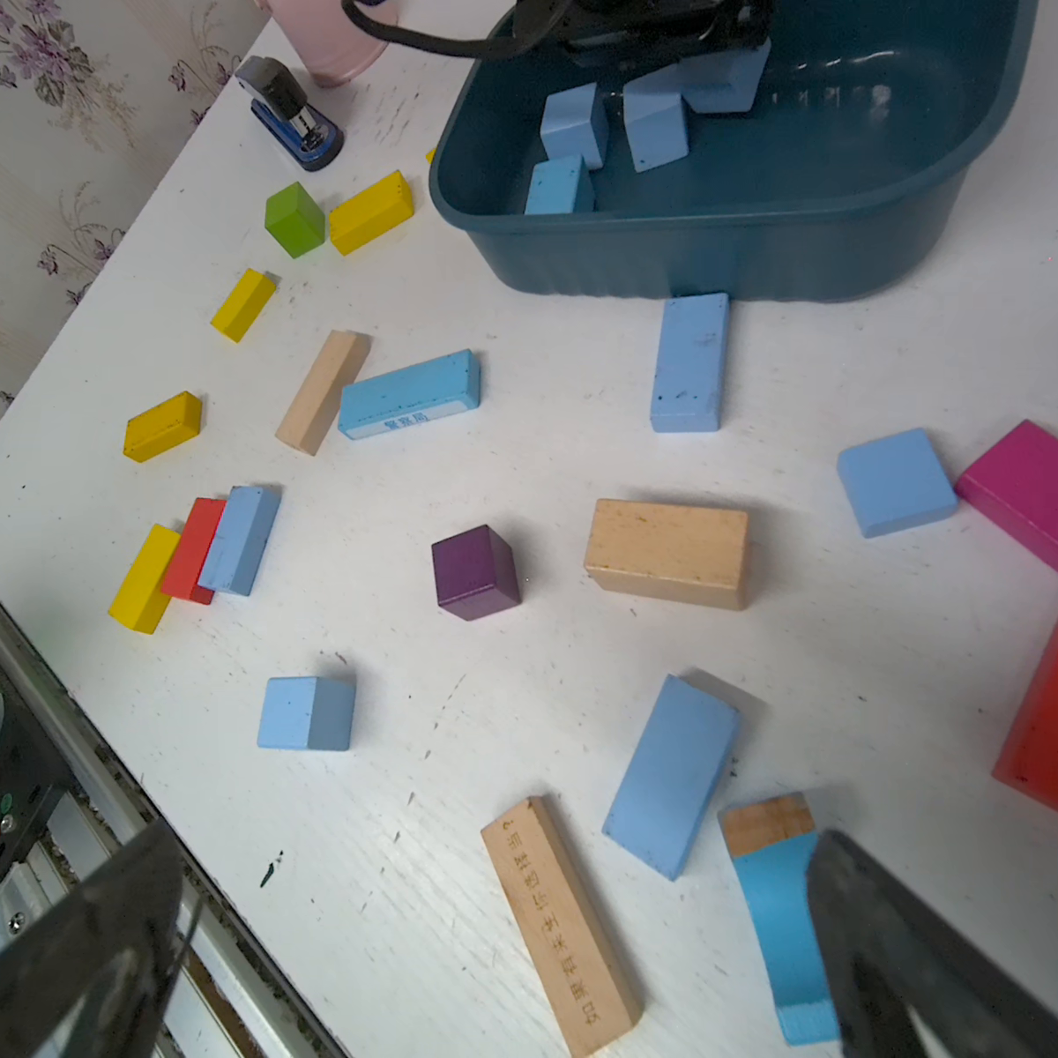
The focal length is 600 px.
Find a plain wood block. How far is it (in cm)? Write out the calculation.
Pixel: (595, 1008)
Edges: (524, 940), (595, 910)
Size in the image = sqrt((595 - 524)^2 + (940 - 910)^2) = 77 px
Physical size: about 2.8 cm
Distance = focal length * physical size / size in the image = 600 * 2.8 / 77 = 21.8 cm
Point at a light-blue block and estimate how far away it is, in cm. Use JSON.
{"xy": [678, 765], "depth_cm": 21.6}
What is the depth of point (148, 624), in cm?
36.8
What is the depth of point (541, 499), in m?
0.294
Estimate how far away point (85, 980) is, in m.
0.071
